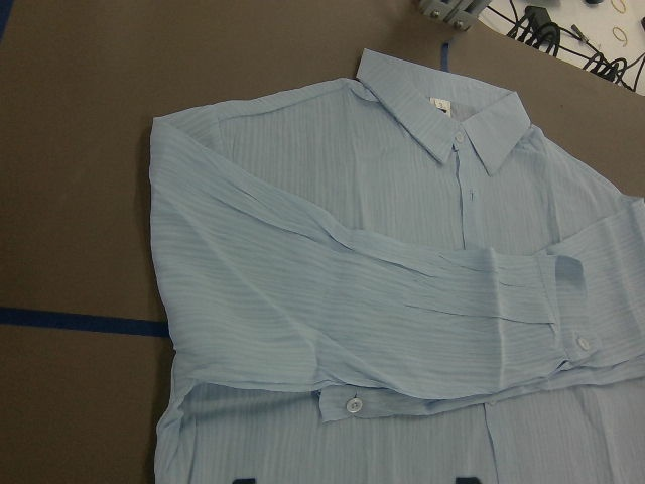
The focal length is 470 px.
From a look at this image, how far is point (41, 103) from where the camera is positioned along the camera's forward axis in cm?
32.4

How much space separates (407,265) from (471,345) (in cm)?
8.8

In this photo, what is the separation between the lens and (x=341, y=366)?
345mm

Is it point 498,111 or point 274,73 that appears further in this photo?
point 498,111

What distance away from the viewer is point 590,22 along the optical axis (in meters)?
0.915

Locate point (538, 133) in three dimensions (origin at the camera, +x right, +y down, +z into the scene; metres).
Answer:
(0.247, -0.128, 0.538)

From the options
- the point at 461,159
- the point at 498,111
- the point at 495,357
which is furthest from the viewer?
the point at 498,111

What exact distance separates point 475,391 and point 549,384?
0.095m

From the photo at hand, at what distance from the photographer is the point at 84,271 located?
0.302 metres

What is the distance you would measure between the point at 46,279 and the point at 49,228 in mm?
34

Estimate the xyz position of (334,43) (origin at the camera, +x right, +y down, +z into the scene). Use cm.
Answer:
(1.1, -19.7, 46.0)

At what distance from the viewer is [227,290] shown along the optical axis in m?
0.333

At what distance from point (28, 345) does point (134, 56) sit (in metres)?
0.226

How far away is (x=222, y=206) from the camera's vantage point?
1.167 ft

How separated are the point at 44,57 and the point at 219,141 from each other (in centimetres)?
13.4

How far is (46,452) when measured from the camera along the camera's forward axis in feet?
0.865

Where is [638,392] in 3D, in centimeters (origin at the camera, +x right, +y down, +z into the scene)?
(32.7, 15.3, 48.3)

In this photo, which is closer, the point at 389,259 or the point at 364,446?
the point at 364,446

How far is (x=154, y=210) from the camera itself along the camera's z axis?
332mm

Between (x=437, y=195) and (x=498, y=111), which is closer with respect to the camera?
(x=437, y=195)

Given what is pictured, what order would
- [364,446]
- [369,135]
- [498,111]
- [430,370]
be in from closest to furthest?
[364,446]
[430,370]
[369,135]
[498,111]

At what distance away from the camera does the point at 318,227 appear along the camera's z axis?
1.259ft

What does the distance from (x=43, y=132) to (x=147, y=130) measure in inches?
2.69
